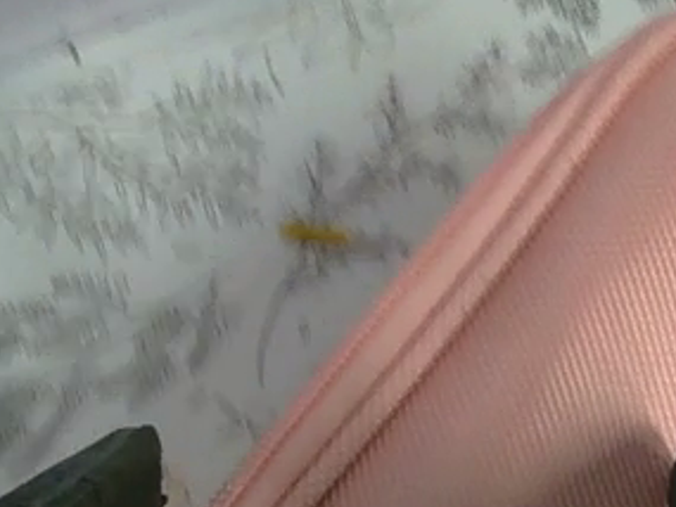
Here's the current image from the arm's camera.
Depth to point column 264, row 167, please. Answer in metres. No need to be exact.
0.26m

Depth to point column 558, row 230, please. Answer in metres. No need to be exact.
0.17m

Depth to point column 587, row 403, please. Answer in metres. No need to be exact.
0.16m

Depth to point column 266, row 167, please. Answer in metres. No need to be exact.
0.26m

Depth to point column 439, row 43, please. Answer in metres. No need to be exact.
0.27m

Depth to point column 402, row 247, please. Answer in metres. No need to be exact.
0.26m

